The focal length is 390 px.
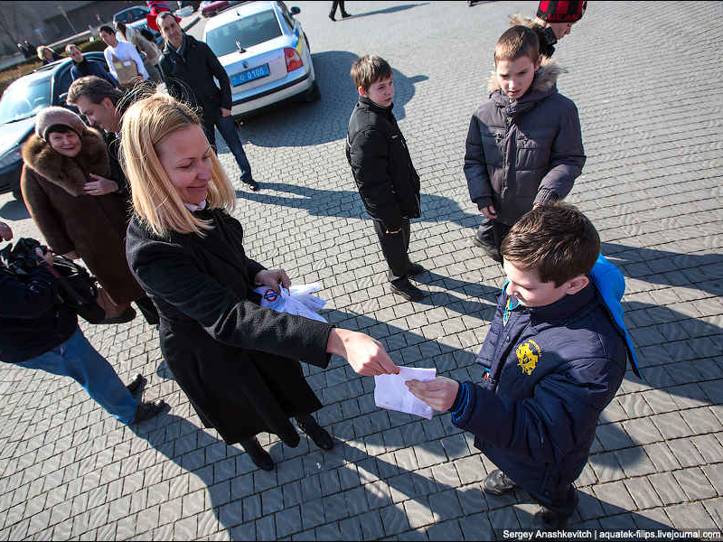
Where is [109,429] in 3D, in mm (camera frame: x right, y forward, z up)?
(-2218, 3379, -1395)

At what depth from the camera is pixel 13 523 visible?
2.90 m

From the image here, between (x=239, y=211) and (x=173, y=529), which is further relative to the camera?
(x=239, y=211)

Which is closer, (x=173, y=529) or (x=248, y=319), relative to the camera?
(x=248, y=319)

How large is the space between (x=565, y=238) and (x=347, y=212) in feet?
12.3

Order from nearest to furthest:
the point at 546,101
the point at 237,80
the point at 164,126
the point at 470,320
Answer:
1. the point at 164,126
2. the point at 546,101
3. the point at 470,320
4. the point at 237,80

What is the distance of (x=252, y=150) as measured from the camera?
7.29 metres

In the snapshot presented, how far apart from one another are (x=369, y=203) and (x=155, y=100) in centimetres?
187

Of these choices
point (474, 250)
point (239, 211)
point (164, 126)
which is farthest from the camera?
point (239, 211)

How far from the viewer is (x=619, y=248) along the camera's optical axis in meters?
3.87

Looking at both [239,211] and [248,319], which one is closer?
[248,319]

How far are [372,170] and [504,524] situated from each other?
2.49 m

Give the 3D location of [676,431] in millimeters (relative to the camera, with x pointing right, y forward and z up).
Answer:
(2013, 2622, -1027)

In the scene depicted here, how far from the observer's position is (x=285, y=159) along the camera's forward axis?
6748 mm

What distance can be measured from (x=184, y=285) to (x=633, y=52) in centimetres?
888

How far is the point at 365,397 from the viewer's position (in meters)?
3.17

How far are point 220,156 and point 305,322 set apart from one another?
6950 millimetres

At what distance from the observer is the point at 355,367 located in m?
1.41

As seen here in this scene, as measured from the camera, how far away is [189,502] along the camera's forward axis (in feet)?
9.15

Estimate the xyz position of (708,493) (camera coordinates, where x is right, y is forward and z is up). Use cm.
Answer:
(198, 235, -128)

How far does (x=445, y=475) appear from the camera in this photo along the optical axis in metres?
2.65

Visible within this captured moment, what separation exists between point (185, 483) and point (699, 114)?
7.23m

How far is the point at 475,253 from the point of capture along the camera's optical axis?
4.17 m
